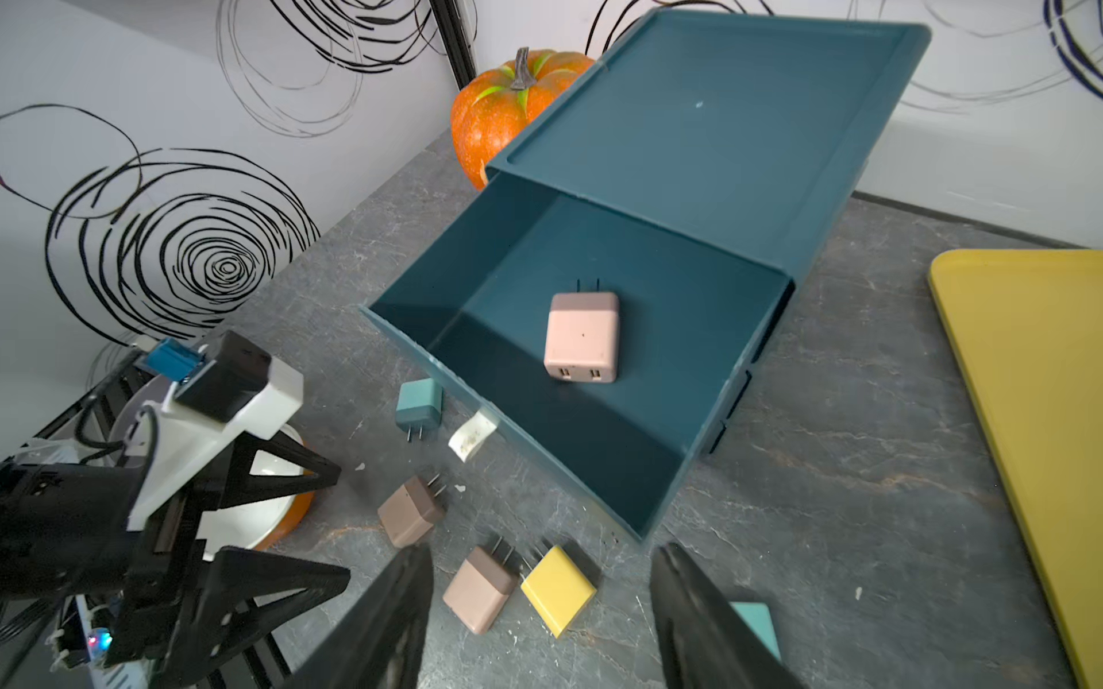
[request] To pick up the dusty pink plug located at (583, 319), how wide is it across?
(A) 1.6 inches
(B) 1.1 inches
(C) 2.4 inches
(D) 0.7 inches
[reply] A
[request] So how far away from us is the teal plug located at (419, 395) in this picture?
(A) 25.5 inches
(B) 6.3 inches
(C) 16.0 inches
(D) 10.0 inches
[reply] C
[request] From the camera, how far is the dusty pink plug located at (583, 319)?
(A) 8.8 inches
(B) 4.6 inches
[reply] A
